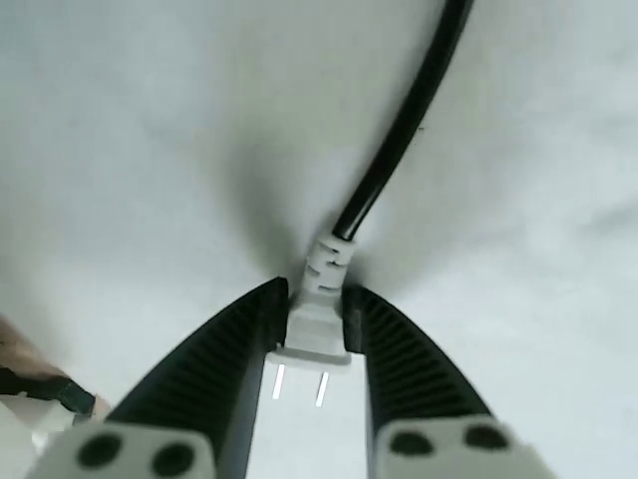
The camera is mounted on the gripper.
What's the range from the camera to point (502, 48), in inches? 3.7 inches
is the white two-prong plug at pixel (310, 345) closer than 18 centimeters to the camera Yep
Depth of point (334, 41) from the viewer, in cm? 9.7 centimeters
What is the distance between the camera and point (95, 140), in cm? 12.1 centimeters
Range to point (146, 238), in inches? 5.3 inches
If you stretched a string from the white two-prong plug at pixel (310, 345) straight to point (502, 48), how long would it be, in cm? 8.7 centimeters
